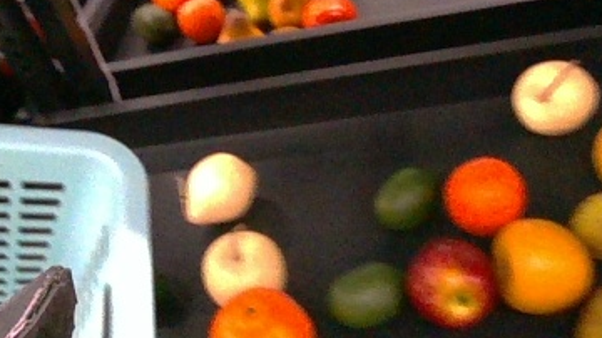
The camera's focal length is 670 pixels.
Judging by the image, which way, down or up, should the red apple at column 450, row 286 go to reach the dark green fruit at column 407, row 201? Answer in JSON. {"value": "up"}
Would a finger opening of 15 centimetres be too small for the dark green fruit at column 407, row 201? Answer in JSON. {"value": false}
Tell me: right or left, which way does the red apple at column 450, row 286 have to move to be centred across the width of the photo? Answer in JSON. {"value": "left"}
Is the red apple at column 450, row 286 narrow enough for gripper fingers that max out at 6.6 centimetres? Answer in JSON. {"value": false}
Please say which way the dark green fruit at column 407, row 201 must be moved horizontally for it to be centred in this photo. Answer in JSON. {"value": "left"}
